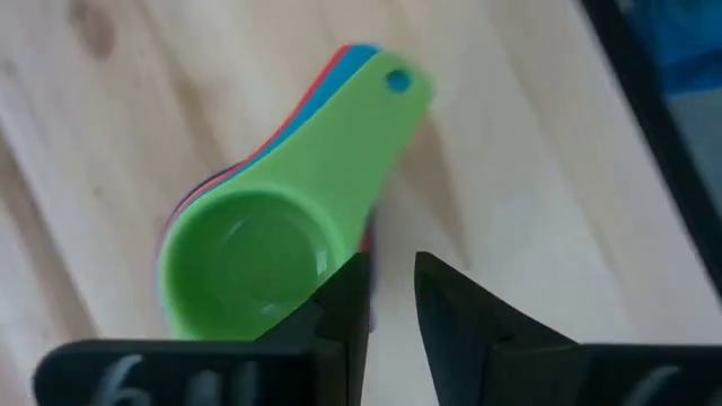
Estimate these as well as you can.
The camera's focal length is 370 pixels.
Along the approach axis only, how far from the fingertips to the green measuring cup @ (x=264, y=237) (centimetres)?
Answer: 3.2 cm
left/right distance from the fingertips to the green measuring cup @ (x=264, y=237)
I need it in centimetres.
Answer: left: 4.9 cm
